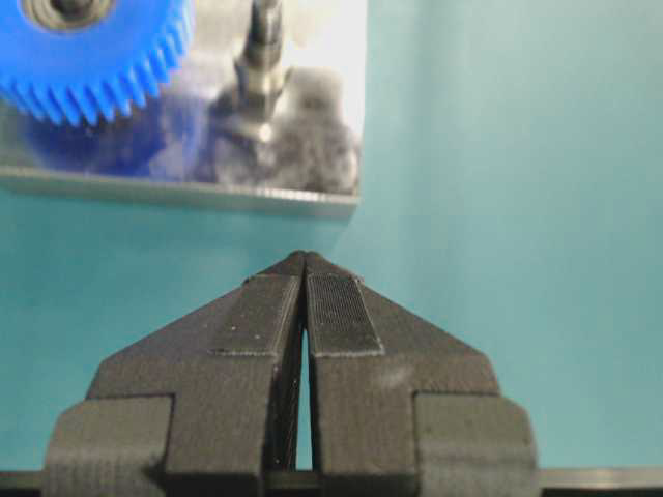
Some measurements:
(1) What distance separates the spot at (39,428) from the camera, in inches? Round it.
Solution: Around 10 inches
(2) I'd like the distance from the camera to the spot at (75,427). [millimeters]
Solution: Around 74 millimeters
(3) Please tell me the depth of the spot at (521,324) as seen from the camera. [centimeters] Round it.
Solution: Around 28 centimeters
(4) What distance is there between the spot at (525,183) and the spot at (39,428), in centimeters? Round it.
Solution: Around 23 centimeters
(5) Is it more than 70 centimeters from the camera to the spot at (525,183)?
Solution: Nope
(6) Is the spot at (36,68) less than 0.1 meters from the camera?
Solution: Nope
